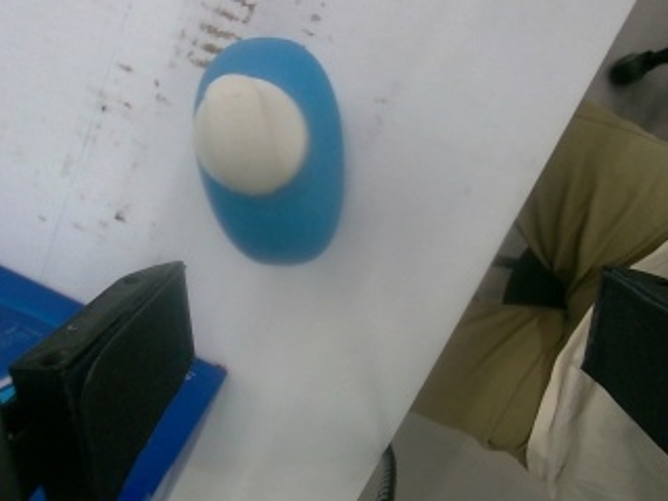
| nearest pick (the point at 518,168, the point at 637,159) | The point at 518,168. |
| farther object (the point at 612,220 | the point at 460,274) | The point at 612,220. |
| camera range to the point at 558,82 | 0.301 metres. |
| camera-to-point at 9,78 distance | 0.315 metres. |
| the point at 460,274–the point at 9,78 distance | 0.346 metres. |
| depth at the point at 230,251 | 0.333 metres. |
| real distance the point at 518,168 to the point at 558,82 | 0.061 metres. |
